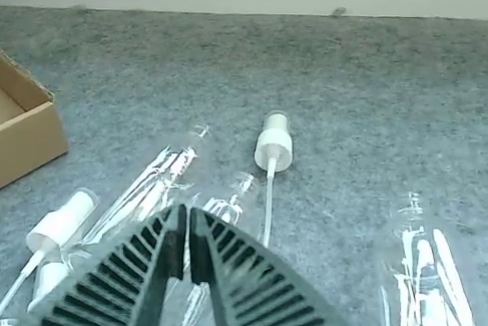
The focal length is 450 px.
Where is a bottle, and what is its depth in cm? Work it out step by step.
Position in the image: (436, 322)
Edges: (379, 287), (476, 279)
Apparent size = √((476 - 379)² + (287 - 279)²) = 97 px
True size ≈ 4.7 cm
Distance from the camera = focal length · true size / apparent size = 450 · 4.7 / 97 = 21.8 cm
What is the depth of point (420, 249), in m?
0.232
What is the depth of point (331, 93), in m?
0.338
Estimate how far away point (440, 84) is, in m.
0.336
